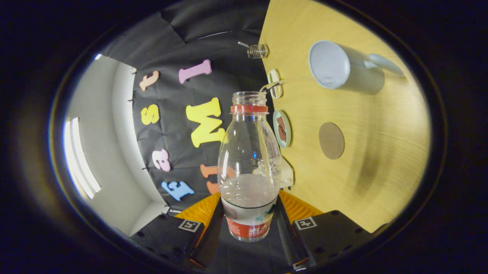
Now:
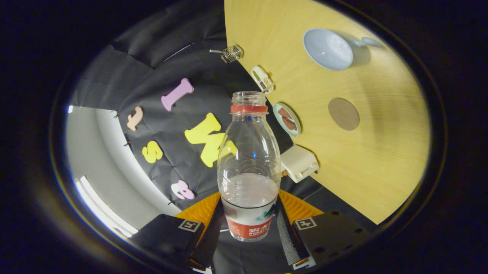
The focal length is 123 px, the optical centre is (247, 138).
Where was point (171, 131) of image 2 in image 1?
[175, 102]
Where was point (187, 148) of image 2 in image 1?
[182, 122]
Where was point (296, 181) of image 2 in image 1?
hidden
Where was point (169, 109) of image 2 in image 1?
[182, 81]
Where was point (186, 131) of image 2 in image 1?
[188, 107]
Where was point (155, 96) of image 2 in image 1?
[175, 67]
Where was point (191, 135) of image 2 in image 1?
[191, 112]
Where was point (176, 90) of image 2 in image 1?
[195, 68]
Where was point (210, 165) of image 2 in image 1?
[197, 145]
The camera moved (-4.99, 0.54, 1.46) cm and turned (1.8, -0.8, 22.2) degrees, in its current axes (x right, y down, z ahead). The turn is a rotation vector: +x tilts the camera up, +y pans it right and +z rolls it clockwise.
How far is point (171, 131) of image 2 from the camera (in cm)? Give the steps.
Same point in image 1: (175, 102)
Lens distortion: too large to triangulate
Estimated depth ≈ 77.5 cm
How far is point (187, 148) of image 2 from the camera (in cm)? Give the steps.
Same point in image 1: (182, 122)
Lens distortion: too large to triangulate
Estimated depth ≈ 79.6 cm
